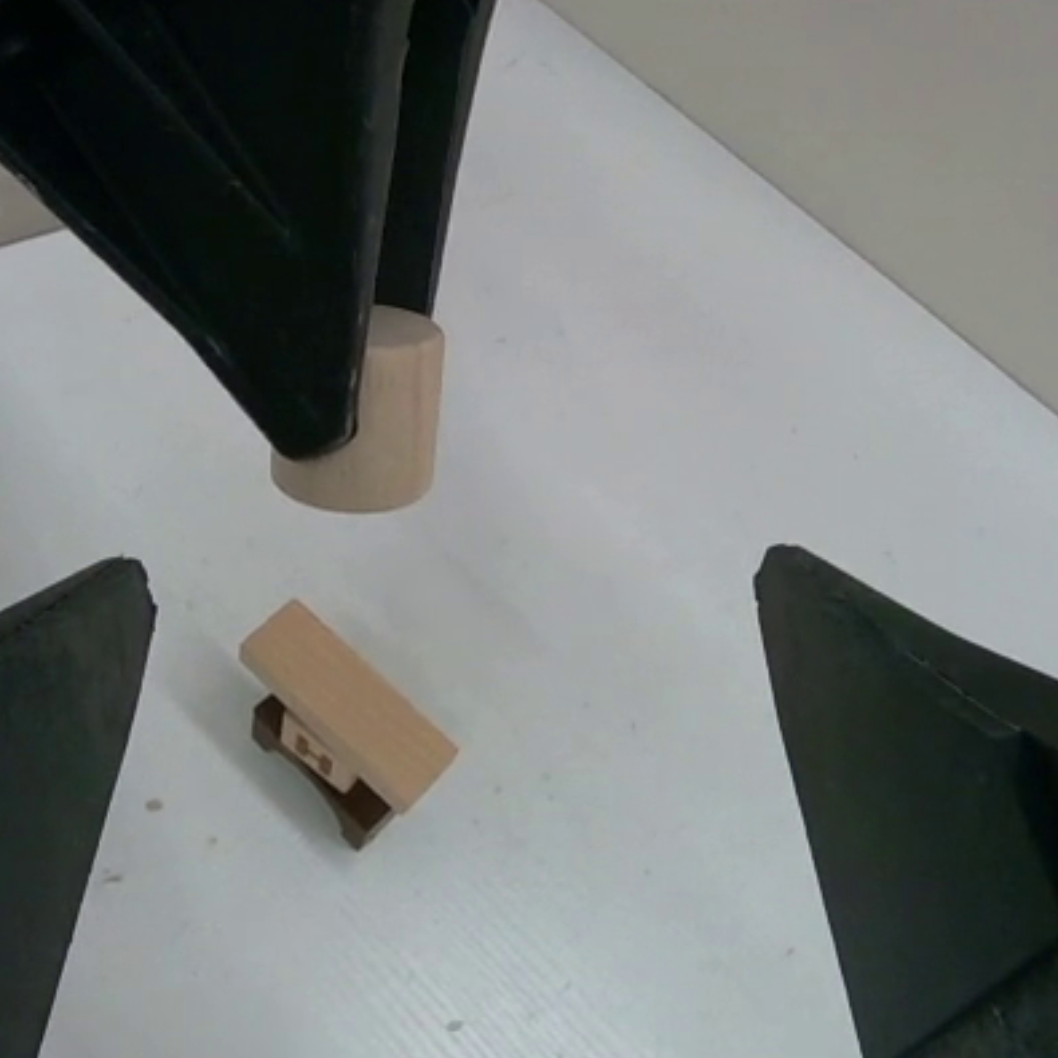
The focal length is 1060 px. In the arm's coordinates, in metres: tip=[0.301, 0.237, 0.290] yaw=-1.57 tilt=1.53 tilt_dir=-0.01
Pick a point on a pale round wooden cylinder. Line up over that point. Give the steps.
Pale round wooden cylinder: at (381, 472)
Spot straight below the gripper: (305, 970)
Error right in the picture ≈ -0.010 m, after correcting for the viewing angle (in raw pixels, the point is right of the landing spot)
Error up in the picture ≈ 0.028 m
Picture right, in the arm's axes = (cos(yaw), sin(yaw)) = (cos(-1.57), sin(-1.57)) = (0.001, -1.000)
Picture up, in the arm's axes = (-sin(yaw), cos(yaw)) = (1.000, 0.001)
Move = error right × picture right + error up × picture up = -0.010 × (0.001, -1.000) + 0.028 × (1.000, 0.001) = (0.028, 0.010) m
Goal = tip + move = (0.301, 0.237) + (0.028, 0.010) = (0.329, 0.247) m
Length of the move = √(0.028² + 0.010²) = 0.030 m
Lined up before the move (within 0.02 m)? 0.030 ≥ 0.02, so no
